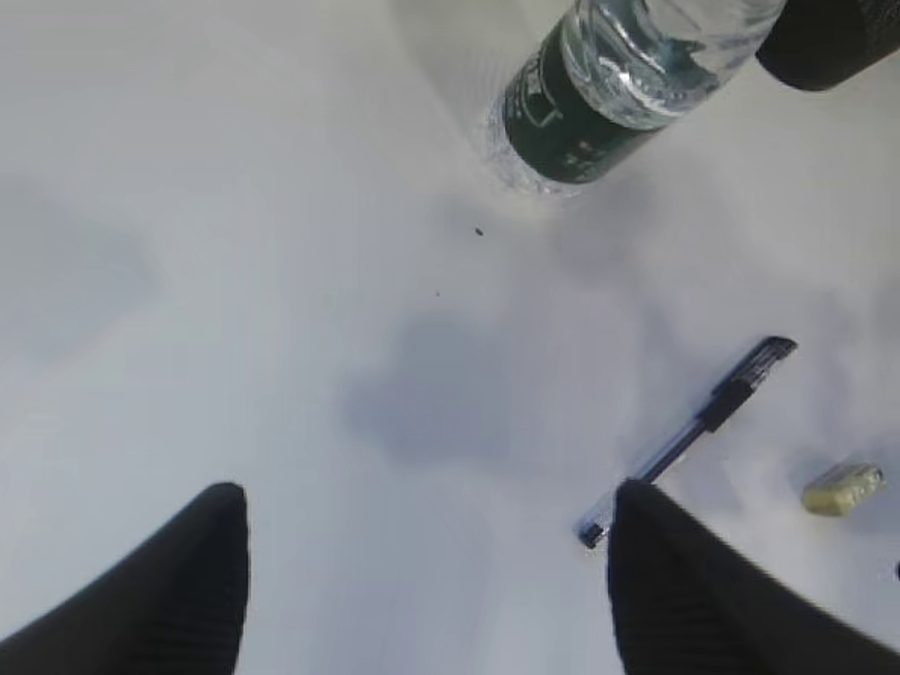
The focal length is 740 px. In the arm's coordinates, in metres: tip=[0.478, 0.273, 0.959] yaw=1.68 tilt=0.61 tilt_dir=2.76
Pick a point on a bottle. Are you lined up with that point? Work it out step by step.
Bottle: pixel (622, 67)
Spot straight below the gripper: (275, 487)
Error right in the picture ≈ 0.097 m
Error up in the picture ≈ 0.143 m
Picture right, in the arm's axes = (cos(yaw), sin(yaw)) = (cos(1.68), sin(1.68)) = (-0.109, 0.994)
Picture up, in the arm's axes = (-sin(yaw), cos(yaw)) = (-0.994, -0.109)
Move = error right · picture right + error up · picture up = 0.097 · (-0.109, 0.994) + 0.143 · (-0.994, -0.109) = (-0.153, 0.081) m
New position = tip + move = (0.478, 0.273) + (-0.153, 0.081) = (0.325, 0.354) m
Length of the move = √((-0.153)² + 0.081²) = 0.173 m
Lined up (within 0.02 m)? 0.173 ≥ 0.02, so no
